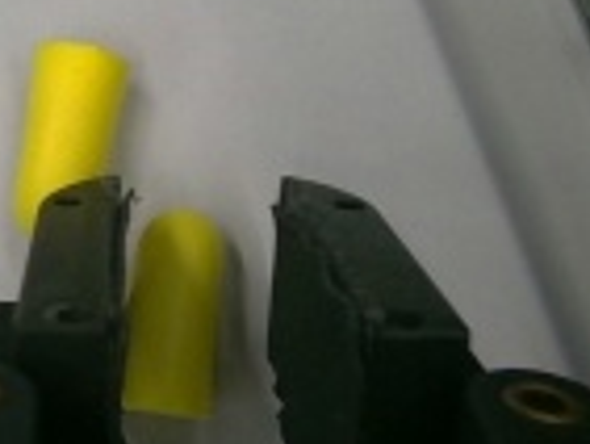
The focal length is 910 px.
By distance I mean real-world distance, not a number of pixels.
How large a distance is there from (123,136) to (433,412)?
61 millimetres

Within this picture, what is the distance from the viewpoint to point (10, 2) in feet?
0.389

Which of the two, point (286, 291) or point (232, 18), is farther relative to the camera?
point (232, 18)

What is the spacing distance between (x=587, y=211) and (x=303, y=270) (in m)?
0.054

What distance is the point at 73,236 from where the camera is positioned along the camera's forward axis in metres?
0.080

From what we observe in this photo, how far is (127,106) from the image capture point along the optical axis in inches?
4.66

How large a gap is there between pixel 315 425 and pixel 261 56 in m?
0.057

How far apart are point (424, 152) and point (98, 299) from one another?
0.207 ft

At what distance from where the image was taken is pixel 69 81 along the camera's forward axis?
4.17 inches

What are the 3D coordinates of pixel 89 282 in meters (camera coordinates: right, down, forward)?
(-0.017, 0.005, 0.073)

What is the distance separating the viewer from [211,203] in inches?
4.63

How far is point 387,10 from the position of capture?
126 mm

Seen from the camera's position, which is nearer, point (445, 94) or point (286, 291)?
point (286, 291)

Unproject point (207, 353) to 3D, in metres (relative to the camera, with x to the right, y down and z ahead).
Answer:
(-0.009, 0.013, 0.093)

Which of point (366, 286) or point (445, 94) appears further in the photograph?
point (445, 94)

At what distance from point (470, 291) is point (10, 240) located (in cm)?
5.8

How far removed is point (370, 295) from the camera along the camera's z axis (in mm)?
75

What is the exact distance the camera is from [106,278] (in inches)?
2.93

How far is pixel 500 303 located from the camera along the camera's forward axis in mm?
121

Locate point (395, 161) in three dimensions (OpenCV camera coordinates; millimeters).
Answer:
(12, -8, 123)
